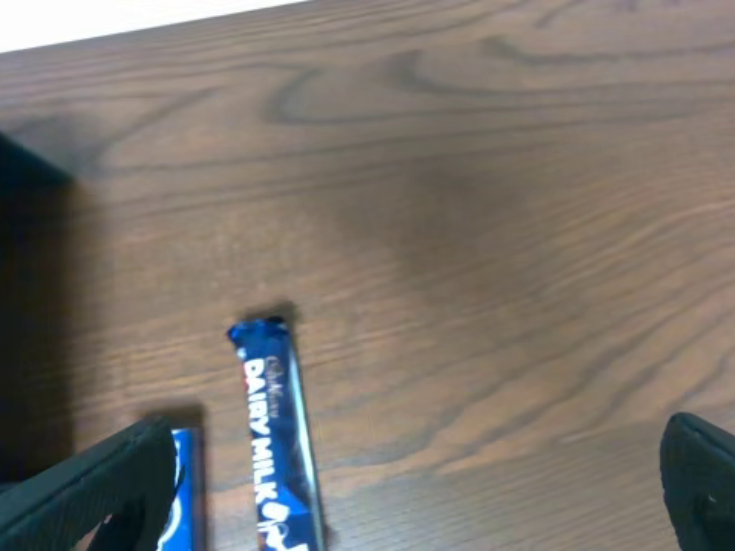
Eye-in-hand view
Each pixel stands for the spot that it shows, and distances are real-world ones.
### Tell me how far it is between pixel (582, 342) and pixel (218, 192). Roughly is fine.
26 centimetres.

### Where along the depth axis is pixel (83, 305), counting from the camera? Roughly is fine.
33 centimetres.

### Would you say pixel (605, 55) or pixel (633, 384) is farther from the camera?
Pixel (605, 55).

### Pixel (83, 305) and pixel (640, 68): distance? Roughly is fine.
42 centimetres.

### depth of pixel (3, 337)
Roughly is fine.
32 centimetres.

### I'd like the distance from the camera to pixel (582, 342). Roughly is fine.
30 centimetres.

